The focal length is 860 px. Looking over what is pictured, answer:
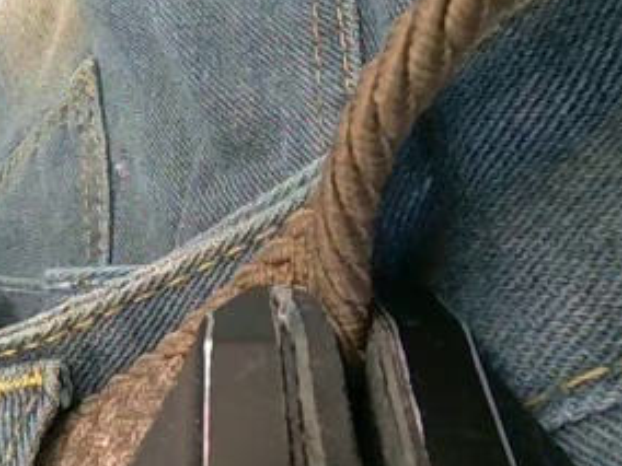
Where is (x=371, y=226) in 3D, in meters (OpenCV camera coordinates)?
(0.006, -0.001, 0.088)

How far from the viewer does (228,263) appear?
4.26 inches

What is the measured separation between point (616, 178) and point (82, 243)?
110 mm

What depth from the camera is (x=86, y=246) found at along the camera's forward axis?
0.539ft

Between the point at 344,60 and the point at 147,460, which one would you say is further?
the point at 344,60

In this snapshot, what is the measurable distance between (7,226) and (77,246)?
0.107ft

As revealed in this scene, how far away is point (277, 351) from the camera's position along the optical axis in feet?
0.258

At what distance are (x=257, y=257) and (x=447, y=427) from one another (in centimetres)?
4.3

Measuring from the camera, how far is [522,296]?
0.294 ft

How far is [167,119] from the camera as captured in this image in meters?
0.146

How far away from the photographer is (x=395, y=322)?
0.276 feet

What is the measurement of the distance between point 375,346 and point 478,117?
0.026m

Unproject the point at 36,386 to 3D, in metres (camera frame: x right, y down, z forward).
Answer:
(-0.036, 0.020, 0.109)

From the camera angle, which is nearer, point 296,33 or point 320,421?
point 320,421

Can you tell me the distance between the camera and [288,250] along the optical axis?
3.97 inches

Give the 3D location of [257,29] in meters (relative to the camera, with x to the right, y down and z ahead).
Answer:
(-0.008, -0.030, 0.128)

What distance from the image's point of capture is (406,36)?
0.081m

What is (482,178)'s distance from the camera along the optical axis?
91 mm
